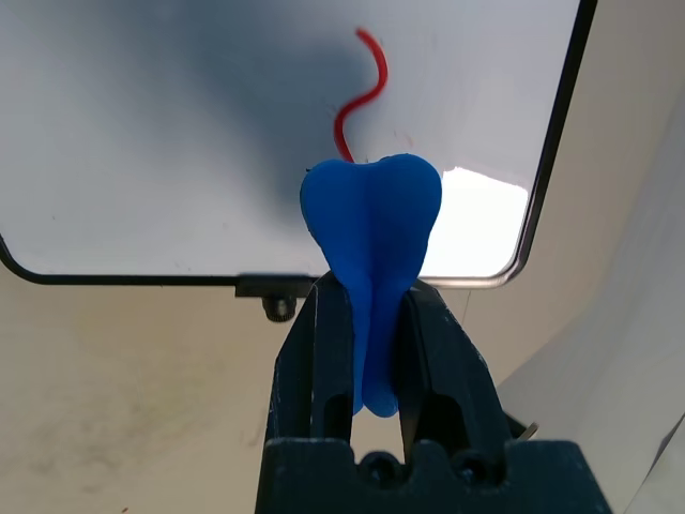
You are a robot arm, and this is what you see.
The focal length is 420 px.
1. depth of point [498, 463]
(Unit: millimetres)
66 mm
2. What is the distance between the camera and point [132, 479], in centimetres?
24.9 cm
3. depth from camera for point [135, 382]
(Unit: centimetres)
22.7 cm
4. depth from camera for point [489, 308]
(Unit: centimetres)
40.1 cm
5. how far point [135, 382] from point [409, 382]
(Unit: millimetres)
185 mm
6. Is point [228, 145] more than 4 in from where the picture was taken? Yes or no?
yes
